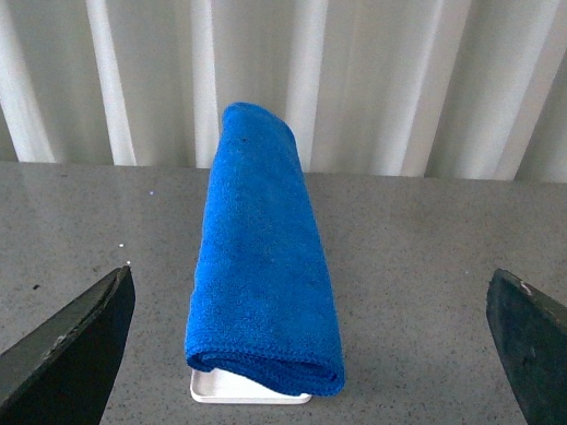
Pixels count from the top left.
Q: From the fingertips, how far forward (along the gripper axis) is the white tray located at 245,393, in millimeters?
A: 162 millimeters ahead.
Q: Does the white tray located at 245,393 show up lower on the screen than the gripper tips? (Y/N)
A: Y.
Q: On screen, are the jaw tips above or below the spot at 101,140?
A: In the image, the jaw tips are below the spot at 101,140.
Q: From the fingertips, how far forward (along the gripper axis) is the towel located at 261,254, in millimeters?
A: 187 millimeters ahead.
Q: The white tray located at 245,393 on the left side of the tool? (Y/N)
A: Y.
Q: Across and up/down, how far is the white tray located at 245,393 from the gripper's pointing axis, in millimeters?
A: Go 27 millimeters to the left and 268 millimeters down.
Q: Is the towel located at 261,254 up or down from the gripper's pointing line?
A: In the gripper's frame, the vertical direction toward the towel located at 261,254 is down.
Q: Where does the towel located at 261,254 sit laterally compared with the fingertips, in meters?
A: I'd say 0.012 meters to the left.
